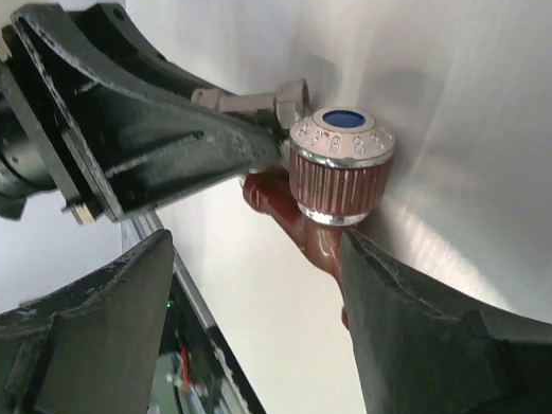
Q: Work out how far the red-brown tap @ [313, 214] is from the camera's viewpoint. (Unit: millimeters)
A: 161 millimeters
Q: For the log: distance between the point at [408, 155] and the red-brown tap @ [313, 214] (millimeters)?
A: 42 millimeters
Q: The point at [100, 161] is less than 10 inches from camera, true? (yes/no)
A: yes
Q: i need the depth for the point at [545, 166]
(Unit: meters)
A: 0.12 meters
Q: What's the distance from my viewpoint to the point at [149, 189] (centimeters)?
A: 20 centimeters
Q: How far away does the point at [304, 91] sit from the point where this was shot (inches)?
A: 7 inches
